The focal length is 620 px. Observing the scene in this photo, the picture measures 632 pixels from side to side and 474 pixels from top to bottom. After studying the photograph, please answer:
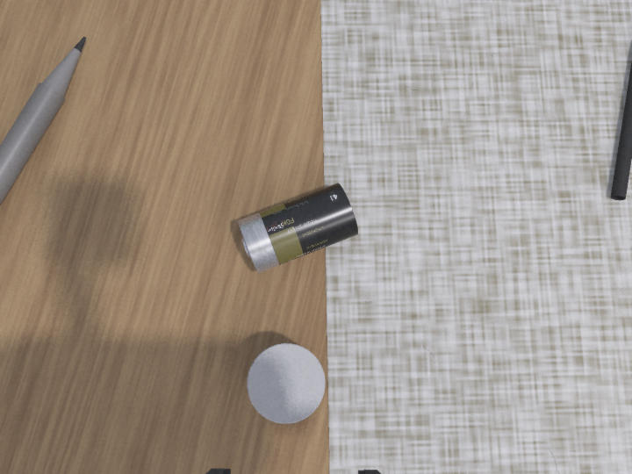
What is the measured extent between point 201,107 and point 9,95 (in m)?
0.096

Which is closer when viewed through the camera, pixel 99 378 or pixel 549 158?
pixel 99 378

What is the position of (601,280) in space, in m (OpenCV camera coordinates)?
(0.138, 0.021, 0.297)

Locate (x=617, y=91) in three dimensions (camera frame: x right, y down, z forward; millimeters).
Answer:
(154, -74, 316)

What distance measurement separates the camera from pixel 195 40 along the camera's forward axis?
31.7 centimetres

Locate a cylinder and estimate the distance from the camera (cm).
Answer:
[285, 383], 25.2 cm

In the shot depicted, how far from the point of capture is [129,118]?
12.13 inches

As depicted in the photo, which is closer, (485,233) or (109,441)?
(109,441)

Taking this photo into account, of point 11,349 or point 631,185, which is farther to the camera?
point 631,185

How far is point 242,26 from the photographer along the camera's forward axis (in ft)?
1.046

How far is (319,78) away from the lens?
31.4 centimetres

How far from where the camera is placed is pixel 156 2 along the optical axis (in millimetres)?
320

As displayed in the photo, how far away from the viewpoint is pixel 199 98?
12.24 inches

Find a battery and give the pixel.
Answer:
(298, 227)

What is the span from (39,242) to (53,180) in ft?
0.102

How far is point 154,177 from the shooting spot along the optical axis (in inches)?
11.92

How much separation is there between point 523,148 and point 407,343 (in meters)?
0.114

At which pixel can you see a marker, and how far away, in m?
(35, 119), 0.294 m

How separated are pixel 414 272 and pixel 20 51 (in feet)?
0.746

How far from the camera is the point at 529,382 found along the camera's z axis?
28.8 cm
